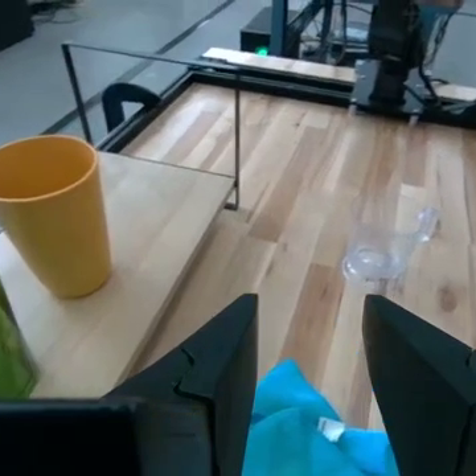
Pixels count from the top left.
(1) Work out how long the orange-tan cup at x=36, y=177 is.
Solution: About 0.134 m.
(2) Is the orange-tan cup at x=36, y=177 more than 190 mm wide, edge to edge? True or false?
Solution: False.
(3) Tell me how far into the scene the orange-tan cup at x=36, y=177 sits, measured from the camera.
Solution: About 0.348 m.
